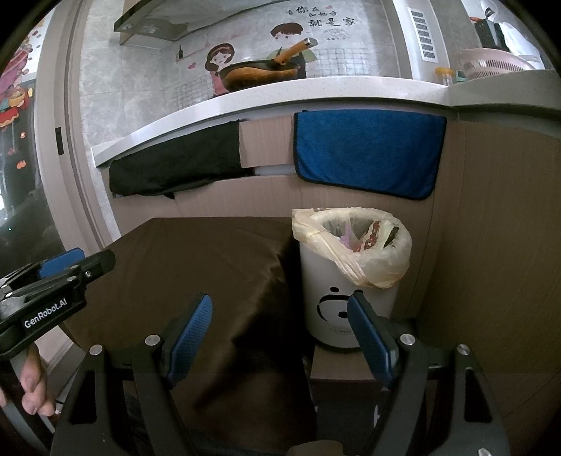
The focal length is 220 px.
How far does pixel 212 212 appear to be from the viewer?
2.181ft

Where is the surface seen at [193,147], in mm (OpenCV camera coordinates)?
(-246, -259, 556)

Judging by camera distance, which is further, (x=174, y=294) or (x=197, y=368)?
(x=174, y=294)

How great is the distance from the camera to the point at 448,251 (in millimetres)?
443

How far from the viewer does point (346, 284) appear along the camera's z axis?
359 millimetres

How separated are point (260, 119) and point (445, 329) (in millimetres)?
731

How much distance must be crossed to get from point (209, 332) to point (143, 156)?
666 millimetres

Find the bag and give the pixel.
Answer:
(372, 239)

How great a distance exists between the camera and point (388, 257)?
12.79 inches

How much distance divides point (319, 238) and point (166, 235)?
0.451 m

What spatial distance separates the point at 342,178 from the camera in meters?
0.497

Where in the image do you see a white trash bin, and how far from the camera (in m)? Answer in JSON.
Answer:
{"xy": [337, 302], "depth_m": 0.388}

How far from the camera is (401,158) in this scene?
0.426 m

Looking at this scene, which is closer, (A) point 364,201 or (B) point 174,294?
(B) point 174,294

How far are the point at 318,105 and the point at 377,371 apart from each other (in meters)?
0.529

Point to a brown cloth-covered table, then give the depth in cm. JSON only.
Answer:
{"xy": [196, 260], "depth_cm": 43.6}

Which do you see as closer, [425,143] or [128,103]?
[425,143]

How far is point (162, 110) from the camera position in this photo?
41.81 inches

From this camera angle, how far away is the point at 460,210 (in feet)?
1.219

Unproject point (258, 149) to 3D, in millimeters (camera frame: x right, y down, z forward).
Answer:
(-52, -226, 529)
